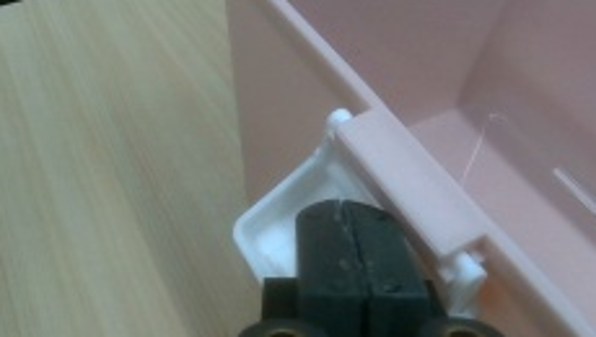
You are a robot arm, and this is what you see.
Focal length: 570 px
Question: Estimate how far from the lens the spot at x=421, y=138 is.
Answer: about 273 mm

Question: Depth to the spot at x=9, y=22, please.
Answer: about 326 mm

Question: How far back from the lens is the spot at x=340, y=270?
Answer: about 78 mm

